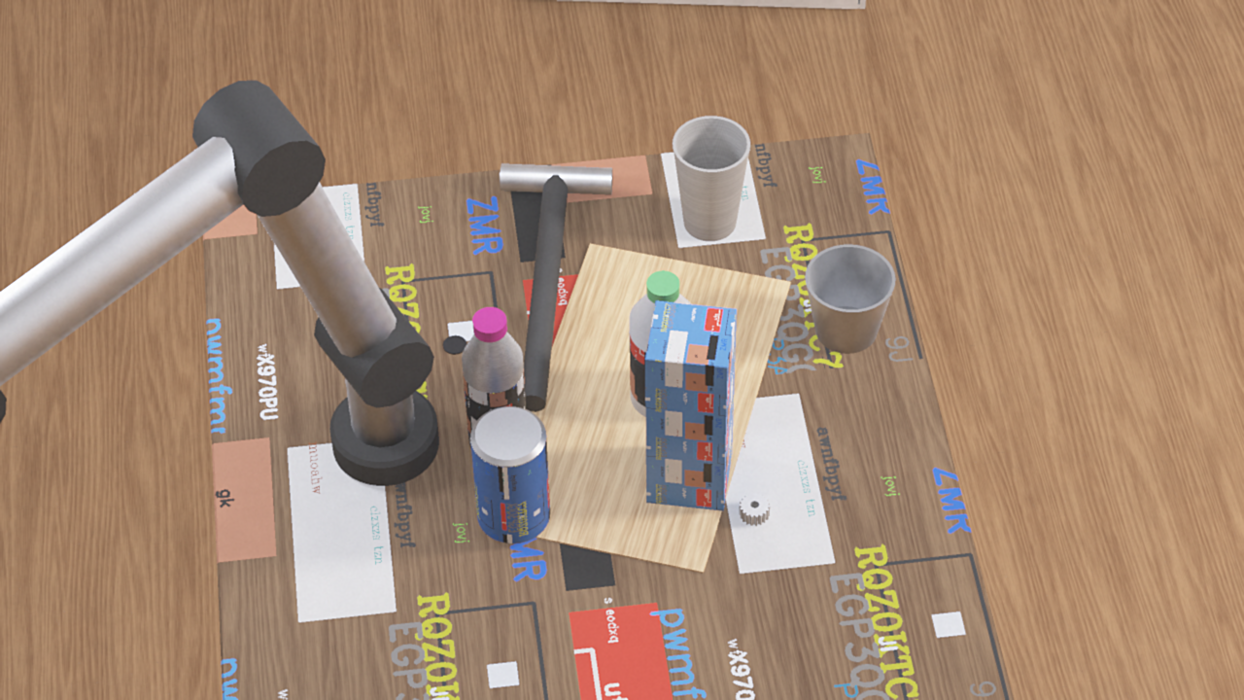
closest between the cup at (848,296) and the surface at (765,17): the cup at (848,296)
the bottle at (492,367) depth: 2.49 meters
the surface at (722,162) distance from lens: 2.75 meters
sensor-to-coin at (454,344) distance: 2.68 meters
camera range to the surface at (674,470): 2.51 meters
